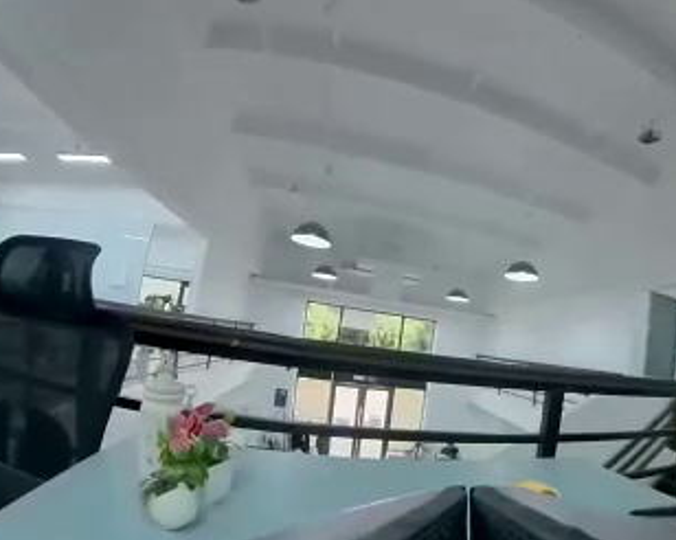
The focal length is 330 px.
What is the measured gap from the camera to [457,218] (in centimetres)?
548.6

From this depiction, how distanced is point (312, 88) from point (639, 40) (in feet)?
10.594

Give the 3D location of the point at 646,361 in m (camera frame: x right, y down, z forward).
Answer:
(4.039, 1.130, 3.032)

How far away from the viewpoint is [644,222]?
3.414 m

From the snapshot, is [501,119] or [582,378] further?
[501,119]

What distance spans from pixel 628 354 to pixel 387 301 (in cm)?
432.5

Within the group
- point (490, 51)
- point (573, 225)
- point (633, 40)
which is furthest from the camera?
point (573, 225)

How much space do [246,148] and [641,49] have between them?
15.525 feet

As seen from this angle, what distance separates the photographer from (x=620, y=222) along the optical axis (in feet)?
12.629

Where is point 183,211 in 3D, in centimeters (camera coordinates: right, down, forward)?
(-190.1, -72.4, 425.2)

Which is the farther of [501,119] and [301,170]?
[301,170]

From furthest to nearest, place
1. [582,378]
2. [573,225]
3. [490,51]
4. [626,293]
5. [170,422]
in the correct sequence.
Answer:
[573,225] > [626,293] > [490,51] > [582,378] > [170,422]

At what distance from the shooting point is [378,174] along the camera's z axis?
195.74 inches

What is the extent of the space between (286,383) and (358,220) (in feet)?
11.779

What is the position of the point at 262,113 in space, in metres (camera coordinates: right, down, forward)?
(-1.043, -2.010, 4.415)

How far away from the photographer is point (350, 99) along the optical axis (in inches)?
150.16

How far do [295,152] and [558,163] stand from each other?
357.3cm

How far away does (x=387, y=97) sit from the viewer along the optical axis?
361.4 cm

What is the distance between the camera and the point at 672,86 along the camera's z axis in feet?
5.640

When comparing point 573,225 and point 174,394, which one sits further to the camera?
point 573,225

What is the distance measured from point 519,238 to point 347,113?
3669 millimetres

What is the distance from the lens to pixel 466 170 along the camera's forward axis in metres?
4.441

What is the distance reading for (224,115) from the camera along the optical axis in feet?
14.473
